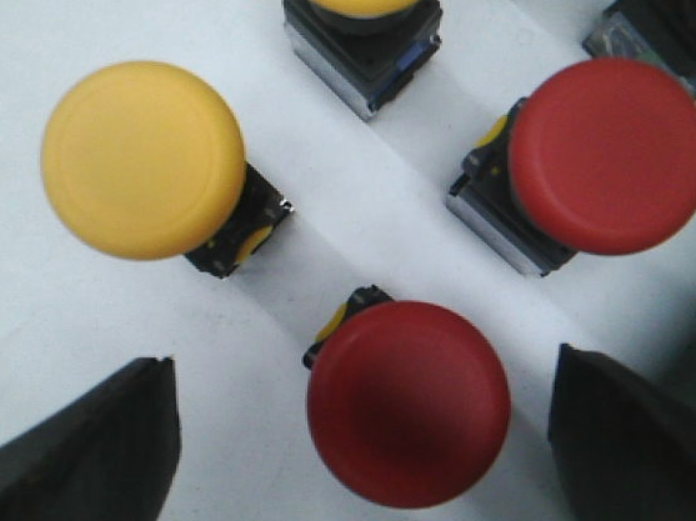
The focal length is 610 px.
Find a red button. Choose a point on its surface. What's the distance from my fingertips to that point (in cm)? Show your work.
Where the fingertips would meet: pixel (361, 430), depth ≈ 11.6 cm
Red button: pixel (407, 396), depth ≈ 11.5 cm
Ahead = object depth - fingertip depth = 11.5 - 11.6 = -0.1 cm
Right of the fingertips ≈ 0.9 cm
Down from the fingertips ≈ -0.7 cm
Total distance = sqrt(ahead^2 + right^2 + down^2) = sqrt((-0.1)^2 + 0.9^2 + (-0.7)^2) = 1.1 cm
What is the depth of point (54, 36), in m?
0.193
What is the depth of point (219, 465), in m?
0.187
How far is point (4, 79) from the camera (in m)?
0.192
